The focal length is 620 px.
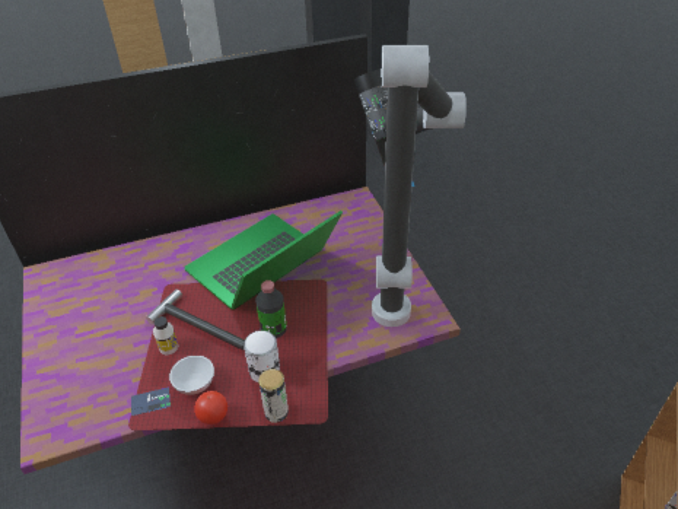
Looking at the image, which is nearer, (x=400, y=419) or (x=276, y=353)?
(x=276, y=353)

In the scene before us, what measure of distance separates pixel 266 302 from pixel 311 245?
252 millimetres

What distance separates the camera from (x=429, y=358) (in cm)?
227.3

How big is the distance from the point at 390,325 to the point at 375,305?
64mm

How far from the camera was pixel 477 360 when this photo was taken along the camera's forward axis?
2.259m

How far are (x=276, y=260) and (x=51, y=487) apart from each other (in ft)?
3.591

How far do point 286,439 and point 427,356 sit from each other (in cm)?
59.7

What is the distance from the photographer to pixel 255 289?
1.632m

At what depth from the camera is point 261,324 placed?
1.545 meters

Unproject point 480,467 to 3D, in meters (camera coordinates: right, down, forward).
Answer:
(0.450, 0.676, 1.961)

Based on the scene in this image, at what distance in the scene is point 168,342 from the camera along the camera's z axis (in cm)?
151.0

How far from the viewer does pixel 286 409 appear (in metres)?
1.385

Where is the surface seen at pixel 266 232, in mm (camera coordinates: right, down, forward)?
(-216, -65, 1844)

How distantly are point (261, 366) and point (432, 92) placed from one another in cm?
71.3

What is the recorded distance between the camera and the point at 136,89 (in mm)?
1587

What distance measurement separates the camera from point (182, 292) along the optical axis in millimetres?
1691

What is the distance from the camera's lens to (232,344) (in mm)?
1541

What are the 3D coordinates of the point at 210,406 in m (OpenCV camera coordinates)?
(-0.277, 0.329, 1.357)

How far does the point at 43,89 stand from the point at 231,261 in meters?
0.636
